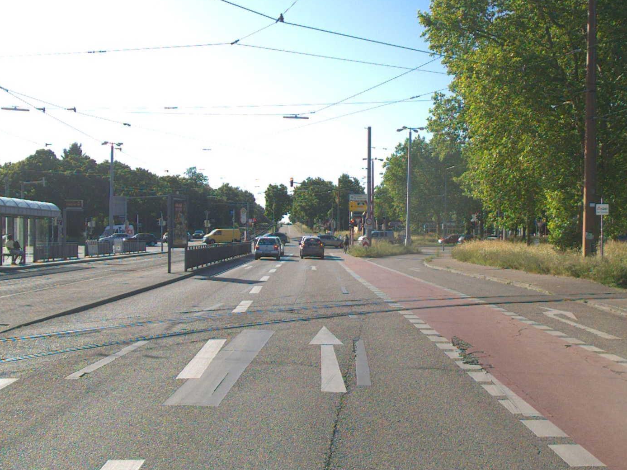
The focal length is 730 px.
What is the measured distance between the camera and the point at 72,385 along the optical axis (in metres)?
7.41

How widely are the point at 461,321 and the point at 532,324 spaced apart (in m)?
1.21

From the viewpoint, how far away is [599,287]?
849 inches

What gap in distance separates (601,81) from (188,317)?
83.9 feet

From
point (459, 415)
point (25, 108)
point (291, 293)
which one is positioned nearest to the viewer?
point (459, 415)

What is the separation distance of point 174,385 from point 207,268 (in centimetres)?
2487

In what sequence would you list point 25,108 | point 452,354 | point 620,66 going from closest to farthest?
point 452,354 < point 620,66 < point 25,108

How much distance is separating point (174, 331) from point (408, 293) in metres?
8.66

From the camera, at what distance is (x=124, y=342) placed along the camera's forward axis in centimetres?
1003

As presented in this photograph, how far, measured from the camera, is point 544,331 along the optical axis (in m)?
11.7

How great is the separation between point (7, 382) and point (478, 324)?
7714 millimetres

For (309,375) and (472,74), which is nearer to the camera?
(309,375)

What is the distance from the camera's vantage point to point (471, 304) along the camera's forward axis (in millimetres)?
16044

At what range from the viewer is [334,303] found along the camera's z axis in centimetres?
1595

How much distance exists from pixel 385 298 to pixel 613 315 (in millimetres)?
5167

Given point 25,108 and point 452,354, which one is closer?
point 452,354

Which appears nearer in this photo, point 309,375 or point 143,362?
point 309,375

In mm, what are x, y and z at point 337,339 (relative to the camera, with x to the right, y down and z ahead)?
(346, 1437, 10506)

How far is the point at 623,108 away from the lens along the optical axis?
31.1 meters

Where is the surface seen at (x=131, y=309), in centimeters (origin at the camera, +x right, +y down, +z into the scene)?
(-368, 143, 1482)

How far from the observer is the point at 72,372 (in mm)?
7962

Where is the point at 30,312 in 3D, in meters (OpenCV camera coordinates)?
(-5.11, 1.34, 13.29)

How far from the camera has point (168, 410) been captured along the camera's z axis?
6381 mm
